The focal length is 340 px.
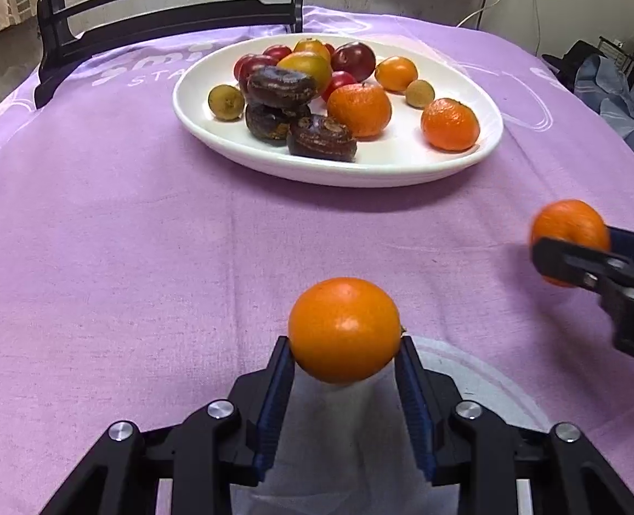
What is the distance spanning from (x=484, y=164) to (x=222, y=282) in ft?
0.681

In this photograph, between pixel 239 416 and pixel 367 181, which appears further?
pixel 367 181

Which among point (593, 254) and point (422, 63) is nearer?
point (593, 254)

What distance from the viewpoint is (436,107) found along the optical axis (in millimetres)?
207

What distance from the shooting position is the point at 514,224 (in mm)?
194

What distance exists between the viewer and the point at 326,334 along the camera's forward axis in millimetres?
100

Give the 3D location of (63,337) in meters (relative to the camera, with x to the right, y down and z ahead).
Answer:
(-0.128, 0.039, 0.130)

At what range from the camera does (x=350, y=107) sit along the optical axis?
0.665ft

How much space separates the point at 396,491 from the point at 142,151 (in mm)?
255

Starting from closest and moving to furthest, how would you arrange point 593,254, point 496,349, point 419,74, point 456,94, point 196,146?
point 593,254, point 496,349, point 196,146, point 456,94, point 419,74

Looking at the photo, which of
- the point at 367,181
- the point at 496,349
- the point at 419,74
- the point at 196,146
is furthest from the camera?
the point at 419,74

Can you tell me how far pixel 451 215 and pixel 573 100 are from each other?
382 mm

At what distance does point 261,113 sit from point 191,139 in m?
0.065

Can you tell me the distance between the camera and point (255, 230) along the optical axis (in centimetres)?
17.6

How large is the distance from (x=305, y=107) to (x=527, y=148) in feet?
0.647

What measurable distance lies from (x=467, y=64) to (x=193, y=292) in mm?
410

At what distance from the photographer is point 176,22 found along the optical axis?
327 mm

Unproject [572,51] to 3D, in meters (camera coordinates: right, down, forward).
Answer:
(0.871, -0.737, 0.755)

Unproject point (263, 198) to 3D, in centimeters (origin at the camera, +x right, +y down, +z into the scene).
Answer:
(-3.1, -3.4, 19.0)

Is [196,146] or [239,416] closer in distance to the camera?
[239,416]

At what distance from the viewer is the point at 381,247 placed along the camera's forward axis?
17.4 centimetres

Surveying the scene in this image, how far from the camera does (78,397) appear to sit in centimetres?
11.5

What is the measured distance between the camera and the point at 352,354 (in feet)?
0.326
